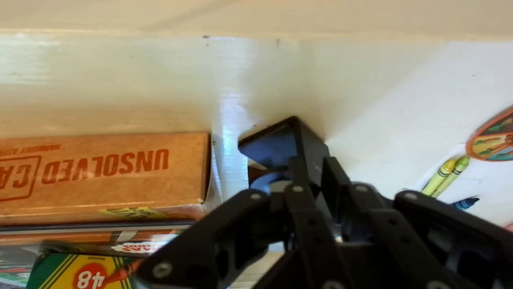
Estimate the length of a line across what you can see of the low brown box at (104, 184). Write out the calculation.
True size ≈ 5.5 cm
Edge pixels: (103, 135), (106, 221)
Size in the image = √((106 − 103)² + (221 − 135)²) = 86 px
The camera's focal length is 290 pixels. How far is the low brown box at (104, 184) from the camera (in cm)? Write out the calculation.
Distance from the camera = focal length × true size ÷ size in the image = 290 × 5.5 ÷ 86 = 18.5 cm
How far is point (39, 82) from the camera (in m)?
0.156
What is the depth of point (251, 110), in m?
0.184
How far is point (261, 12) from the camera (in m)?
0.149
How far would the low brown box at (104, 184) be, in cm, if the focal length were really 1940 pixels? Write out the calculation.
Distance from the camera = focal length × true size ÷ size in the image = 1940 × 5.5 ÷ 86 = 124.1 cm
